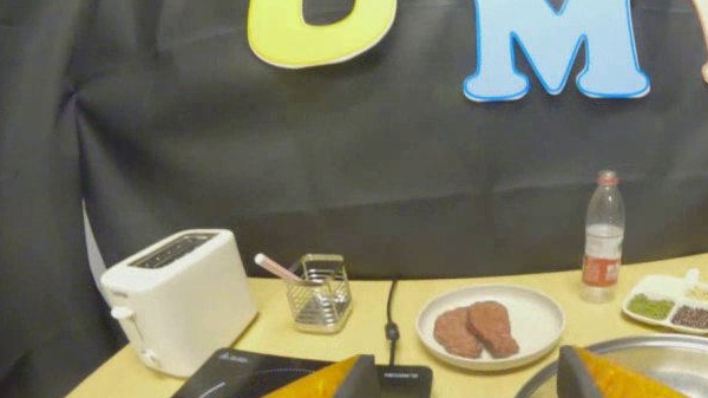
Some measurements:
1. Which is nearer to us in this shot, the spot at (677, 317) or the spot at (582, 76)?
The spot at (677, 317) is nearer the lens.
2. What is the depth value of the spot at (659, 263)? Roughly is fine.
I'd estimate 55cm.
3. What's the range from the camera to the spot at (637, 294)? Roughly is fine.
Roughly 45cm from the viewpoint.
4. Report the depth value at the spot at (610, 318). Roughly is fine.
44cm.
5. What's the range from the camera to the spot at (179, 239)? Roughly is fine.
Close to 61cm.
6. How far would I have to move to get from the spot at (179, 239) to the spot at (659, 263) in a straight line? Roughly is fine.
The distance is about 90cm.
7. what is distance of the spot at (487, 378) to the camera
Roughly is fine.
It's roughly 40cm from the lens.
